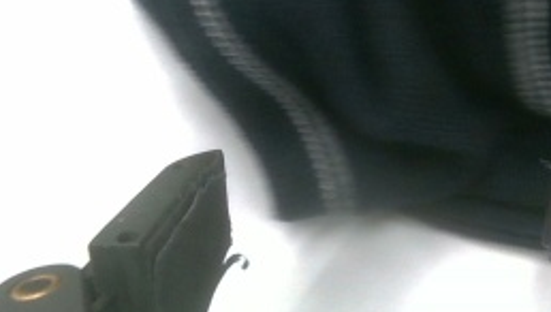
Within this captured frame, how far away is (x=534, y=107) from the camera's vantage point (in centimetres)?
10.3

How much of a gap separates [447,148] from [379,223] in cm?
4.4

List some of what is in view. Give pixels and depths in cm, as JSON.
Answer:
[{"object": "striped hem", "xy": [528, 11], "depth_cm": 8.7}]

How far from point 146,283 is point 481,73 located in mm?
81

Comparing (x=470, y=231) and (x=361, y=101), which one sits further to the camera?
(x=470, y=231)

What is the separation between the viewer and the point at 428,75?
10.1cm

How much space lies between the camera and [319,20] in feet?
0.330

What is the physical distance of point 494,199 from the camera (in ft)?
0.440

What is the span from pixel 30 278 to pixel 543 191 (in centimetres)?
11.6

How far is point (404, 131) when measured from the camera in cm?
10.8

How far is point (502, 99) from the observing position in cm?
10.6

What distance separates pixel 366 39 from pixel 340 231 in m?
0.065

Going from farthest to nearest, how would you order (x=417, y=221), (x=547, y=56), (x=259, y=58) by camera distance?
(x=417, y=221) > (x=259, y=58) > (x=547, y=56)

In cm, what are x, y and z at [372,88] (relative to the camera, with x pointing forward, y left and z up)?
(10.8, -2.3, 1.6)

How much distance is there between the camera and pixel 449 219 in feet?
0.466

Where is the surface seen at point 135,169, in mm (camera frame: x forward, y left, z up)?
(171, 48, -5)

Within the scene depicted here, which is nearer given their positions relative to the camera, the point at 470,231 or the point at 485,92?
the point at 485,92

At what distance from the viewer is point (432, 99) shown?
0.103 meters
